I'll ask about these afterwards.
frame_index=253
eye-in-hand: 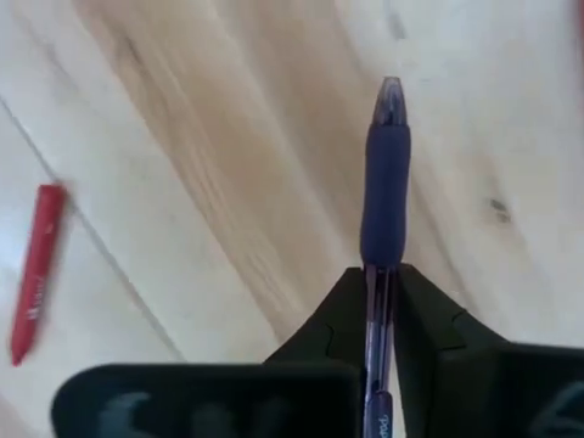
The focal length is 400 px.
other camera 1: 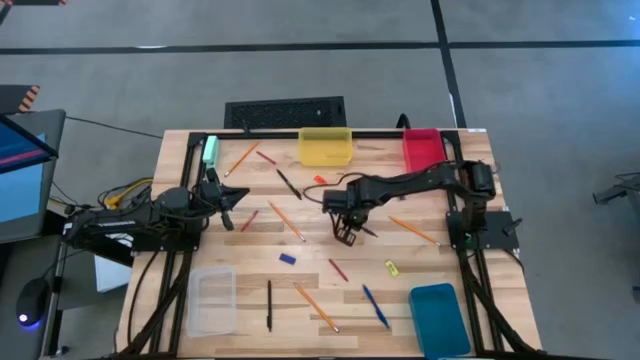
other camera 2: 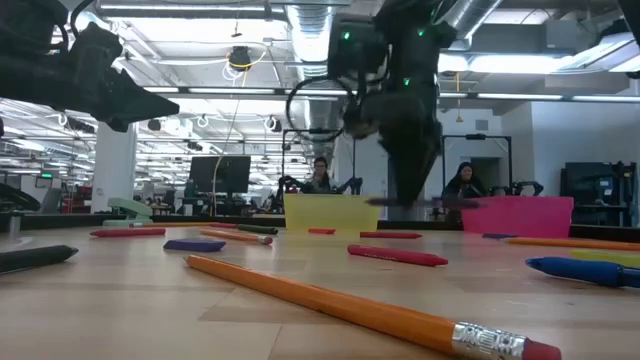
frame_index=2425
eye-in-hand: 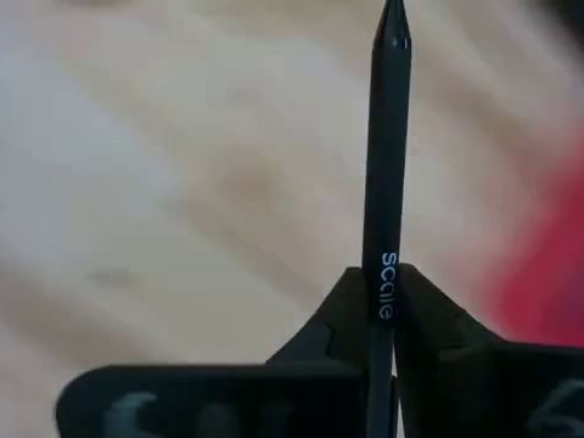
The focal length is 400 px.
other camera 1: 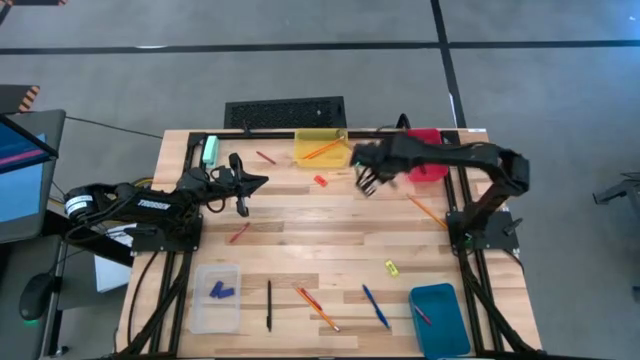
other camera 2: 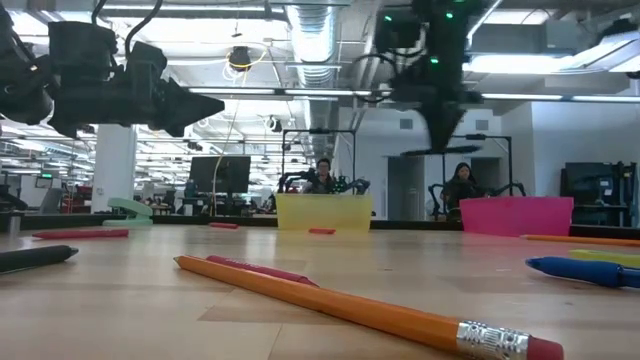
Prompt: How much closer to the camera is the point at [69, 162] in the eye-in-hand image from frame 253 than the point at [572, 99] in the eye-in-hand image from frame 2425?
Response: 100mm

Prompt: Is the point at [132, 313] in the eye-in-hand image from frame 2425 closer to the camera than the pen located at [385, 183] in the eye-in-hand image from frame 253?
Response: no

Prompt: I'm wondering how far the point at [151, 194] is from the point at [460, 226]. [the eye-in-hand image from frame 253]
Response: approx. 122mm

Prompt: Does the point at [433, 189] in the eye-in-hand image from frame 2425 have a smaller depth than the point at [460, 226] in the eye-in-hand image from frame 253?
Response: no

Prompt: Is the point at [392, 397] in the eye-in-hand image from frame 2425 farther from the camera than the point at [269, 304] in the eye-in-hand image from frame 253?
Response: no

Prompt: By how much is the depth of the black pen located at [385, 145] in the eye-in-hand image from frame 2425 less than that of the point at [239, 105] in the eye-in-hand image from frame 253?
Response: 47mm

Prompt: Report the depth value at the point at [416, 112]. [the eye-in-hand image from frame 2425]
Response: approx. 249mm

